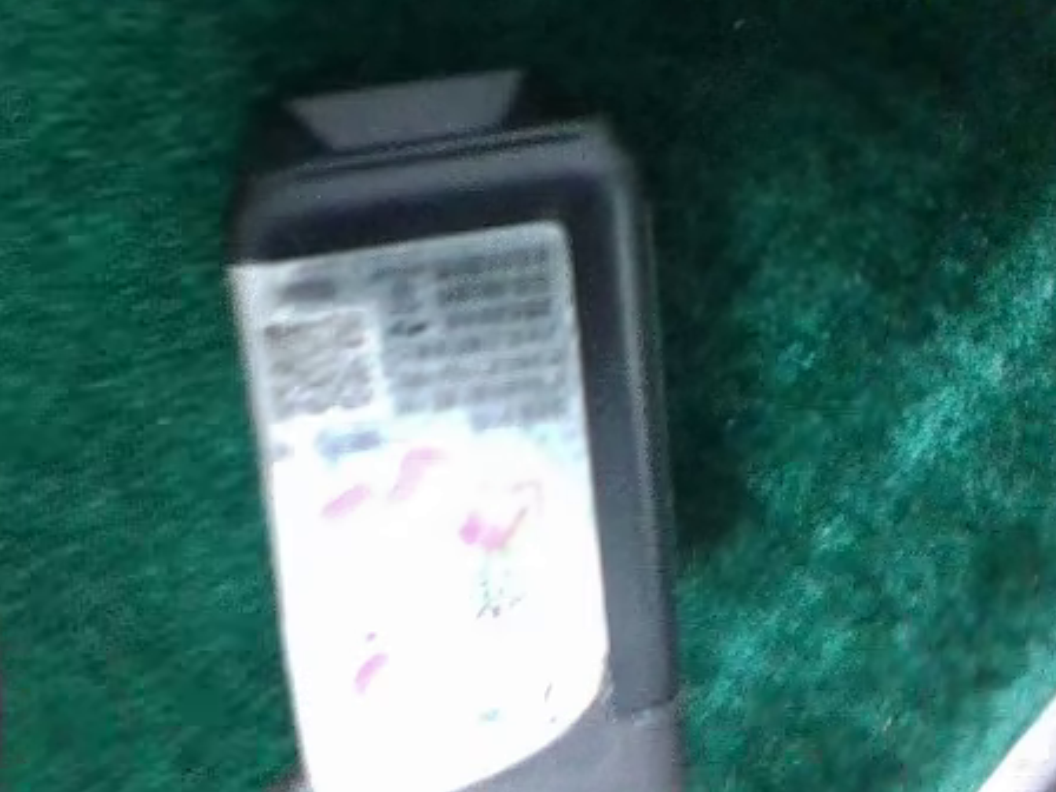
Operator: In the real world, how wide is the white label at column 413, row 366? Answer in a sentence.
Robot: The breadth of the white label at column 413, row 366 is about 0.032 m.
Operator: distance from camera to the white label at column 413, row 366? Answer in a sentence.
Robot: Looking through the camera, the white label at column 413, row 366 is about 0.140 m away.
